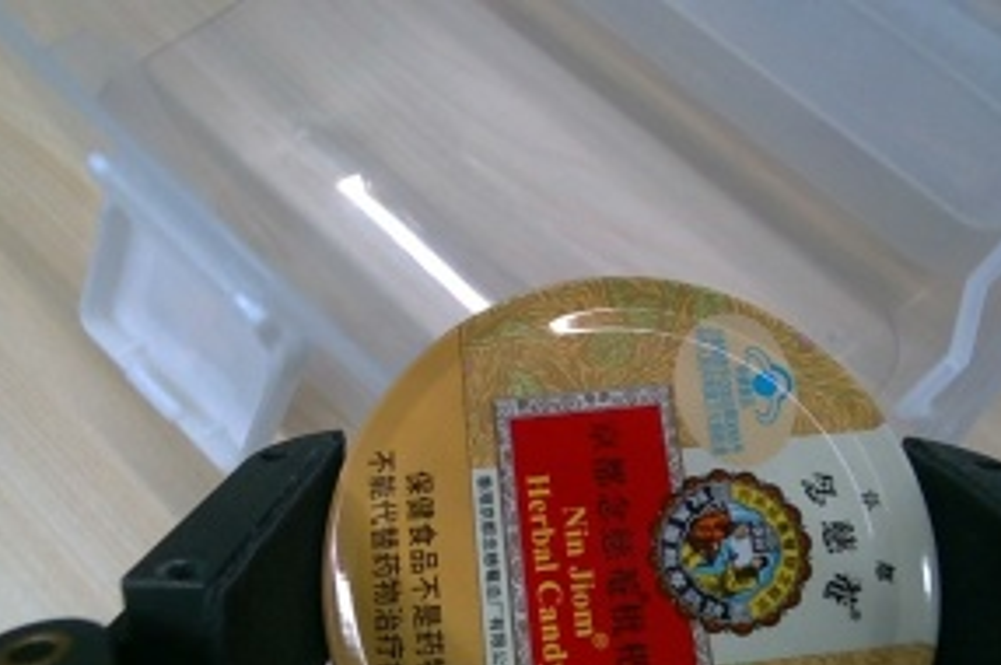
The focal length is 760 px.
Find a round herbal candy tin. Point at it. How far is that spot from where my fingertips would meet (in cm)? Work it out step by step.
Where the fingertips would meet: at (601, 463), depth ≈ 11.2 cm
Round herbal candy tin: at (631, 617), depth ≈ 7.7 cm
Forward = object depth - fingertip depth = 7.7 - 11.2 = -3.5 cm
Right of the fingertips ≈ 0.0 cm
Down from the fingertips ≈ 1.4 cm
Total distance = √(forward² + right² + down²) = √((-3.5)² + 0.0² + 1.4²) = 3.8 cm
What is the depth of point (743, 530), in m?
0.079
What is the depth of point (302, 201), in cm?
29.4
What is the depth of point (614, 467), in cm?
8.1
